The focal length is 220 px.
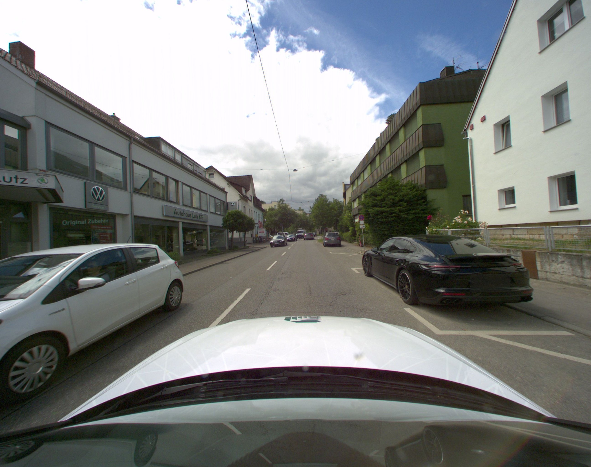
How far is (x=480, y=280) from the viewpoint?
3.66m

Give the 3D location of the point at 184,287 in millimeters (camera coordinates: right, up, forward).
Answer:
(-2657, -1247, 5086)

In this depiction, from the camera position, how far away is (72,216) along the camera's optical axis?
1229 cm

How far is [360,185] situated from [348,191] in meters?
24.0

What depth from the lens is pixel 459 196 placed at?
48.9 ft

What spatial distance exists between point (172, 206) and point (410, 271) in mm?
17518

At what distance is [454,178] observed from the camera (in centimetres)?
1498

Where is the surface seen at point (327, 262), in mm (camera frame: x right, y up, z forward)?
(1382, -1457, 10747)

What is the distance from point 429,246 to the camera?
14.6 feet

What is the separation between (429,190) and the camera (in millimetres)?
14961

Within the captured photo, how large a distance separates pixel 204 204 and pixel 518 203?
937 inches

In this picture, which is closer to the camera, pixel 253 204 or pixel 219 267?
pixel 219 267

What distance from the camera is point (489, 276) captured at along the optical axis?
368 cm

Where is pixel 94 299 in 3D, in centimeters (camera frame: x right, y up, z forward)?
(-272, -88, 293)

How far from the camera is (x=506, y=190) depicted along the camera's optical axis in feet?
31.6

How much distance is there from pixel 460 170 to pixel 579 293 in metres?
12.9

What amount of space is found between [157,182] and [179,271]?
14.4 m

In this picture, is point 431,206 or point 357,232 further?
point 357,232

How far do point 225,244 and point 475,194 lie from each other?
25.7m

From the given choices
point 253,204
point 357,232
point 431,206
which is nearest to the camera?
point 431,206

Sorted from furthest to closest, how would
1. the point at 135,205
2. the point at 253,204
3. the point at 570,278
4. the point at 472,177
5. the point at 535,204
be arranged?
the point at 253,204 → the point at 135,205 → the point at 472,177 → the point at 535,204 → the point at 570,278

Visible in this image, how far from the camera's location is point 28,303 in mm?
2365

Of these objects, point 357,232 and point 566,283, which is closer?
point 566,283
